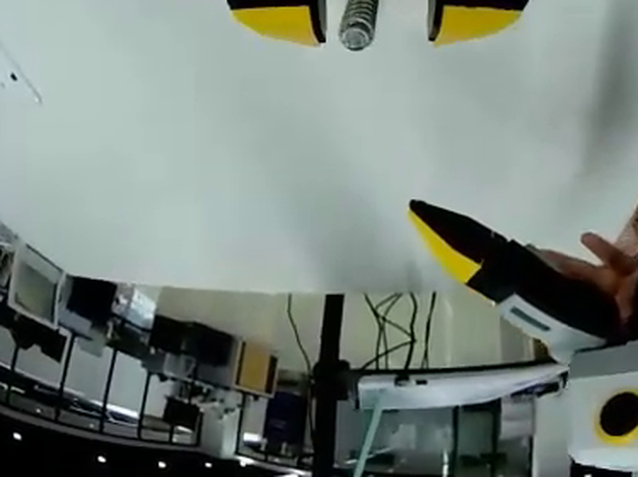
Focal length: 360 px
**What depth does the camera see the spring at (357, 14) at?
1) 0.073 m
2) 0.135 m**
2)

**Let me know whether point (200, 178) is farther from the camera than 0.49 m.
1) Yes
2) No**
2)

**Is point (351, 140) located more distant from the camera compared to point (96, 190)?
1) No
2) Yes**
1)

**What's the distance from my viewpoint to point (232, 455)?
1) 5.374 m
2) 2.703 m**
1)

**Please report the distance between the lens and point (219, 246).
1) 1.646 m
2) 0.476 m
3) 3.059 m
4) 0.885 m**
2)

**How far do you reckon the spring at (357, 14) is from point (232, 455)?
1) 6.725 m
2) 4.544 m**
1)

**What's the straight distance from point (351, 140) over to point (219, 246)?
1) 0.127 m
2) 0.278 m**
2)

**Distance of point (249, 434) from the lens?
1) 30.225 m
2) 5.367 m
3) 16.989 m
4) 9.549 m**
2)

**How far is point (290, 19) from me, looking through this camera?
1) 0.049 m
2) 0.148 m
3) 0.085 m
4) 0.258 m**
3)

